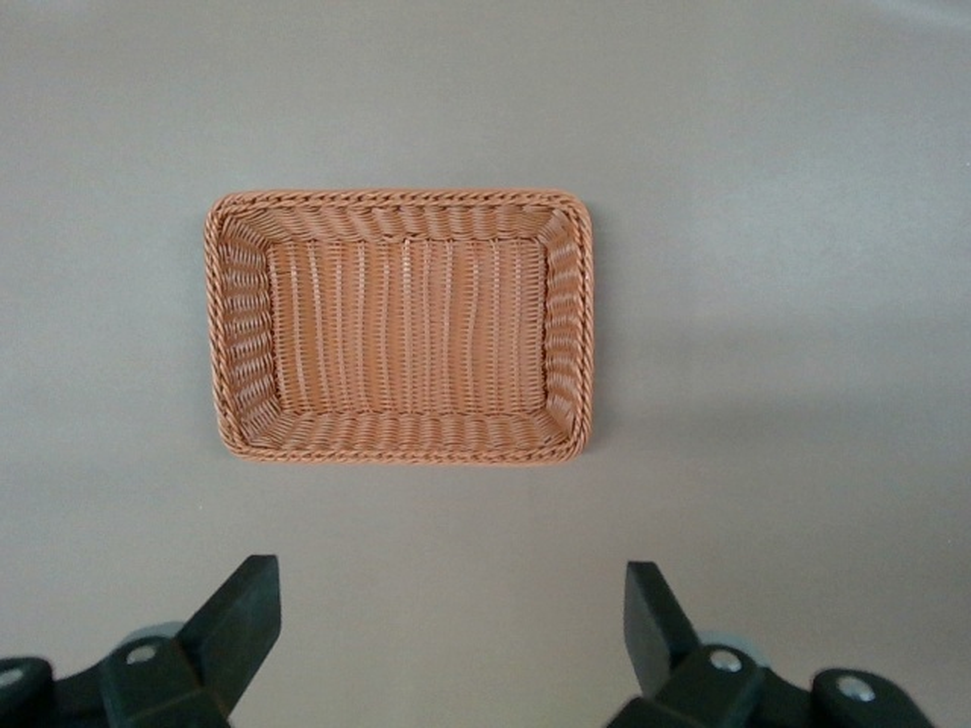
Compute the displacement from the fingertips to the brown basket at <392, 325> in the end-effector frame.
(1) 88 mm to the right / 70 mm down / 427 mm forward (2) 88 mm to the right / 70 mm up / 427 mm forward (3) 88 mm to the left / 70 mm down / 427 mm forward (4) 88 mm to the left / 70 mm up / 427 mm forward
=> 4
